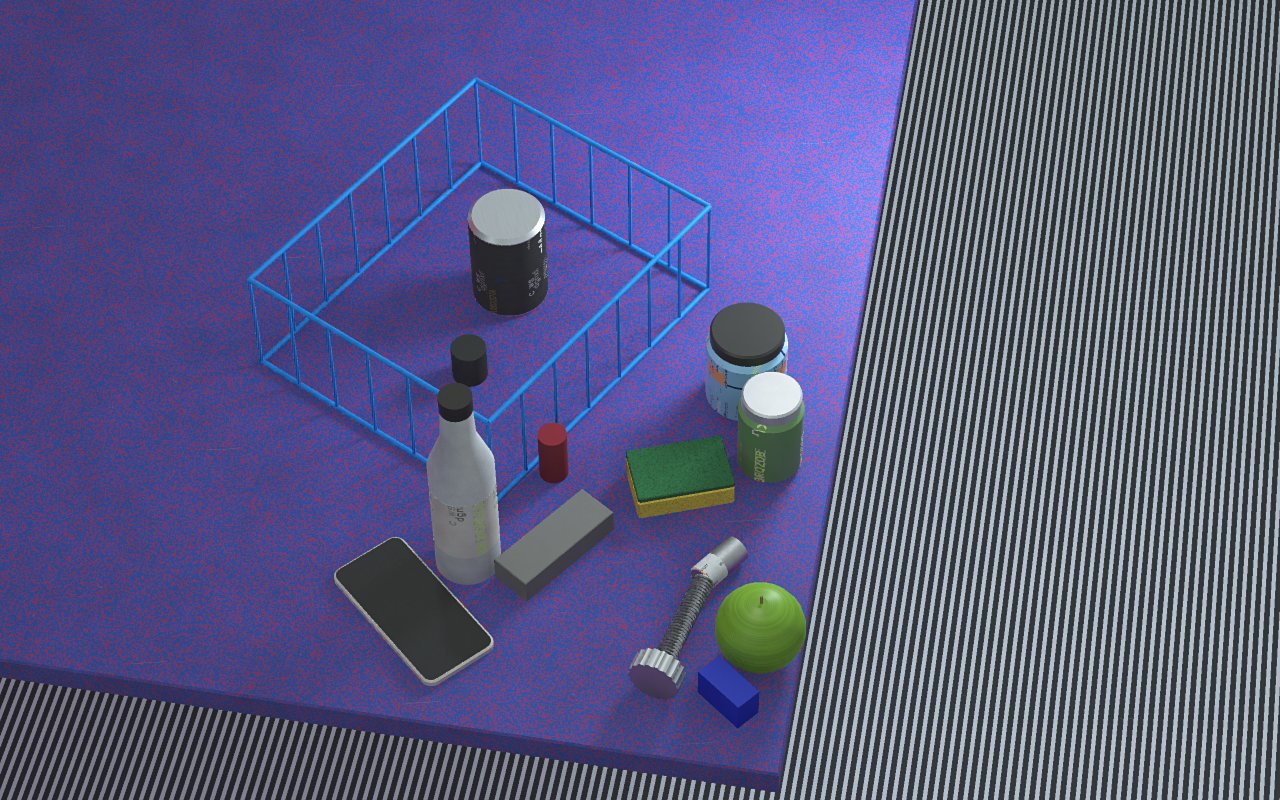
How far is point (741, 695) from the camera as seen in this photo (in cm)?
262.4

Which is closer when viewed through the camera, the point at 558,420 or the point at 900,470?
the point at 558,420

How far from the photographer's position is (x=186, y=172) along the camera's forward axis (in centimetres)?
307.9

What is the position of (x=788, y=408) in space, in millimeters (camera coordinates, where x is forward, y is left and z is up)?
(2745, -135, -8)

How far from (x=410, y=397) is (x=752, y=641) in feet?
1.316

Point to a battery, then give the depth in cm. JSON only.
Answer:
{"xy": [721, 560], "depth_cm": 272.7}

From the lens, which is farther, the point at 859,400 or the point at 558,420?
the point at 859,400

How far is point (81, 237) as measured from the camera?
3.022m

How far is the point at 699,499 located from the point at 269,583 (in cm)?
40.0

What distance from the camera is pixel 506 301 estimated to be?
2928 millimetres

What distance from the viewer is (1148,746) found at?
353.2 cm

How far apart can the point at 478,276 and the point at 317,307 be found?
0.540 ft

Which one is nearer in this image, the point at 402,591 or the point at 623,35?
the point at 402,591

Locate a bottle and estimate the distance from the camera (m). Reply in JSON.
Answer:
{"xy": [462, 492], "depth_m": 2.639}

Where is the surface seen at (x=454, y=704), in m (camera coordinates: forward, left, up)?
(2.659, 0.163, -0.268)

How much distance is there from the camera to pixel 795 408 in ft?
9.009

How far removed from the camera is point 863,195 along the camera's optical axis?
305.1 centimetres

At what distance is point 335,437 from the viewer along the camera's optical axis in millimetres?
2854

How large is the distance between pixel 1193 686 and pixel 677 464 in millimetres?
1047
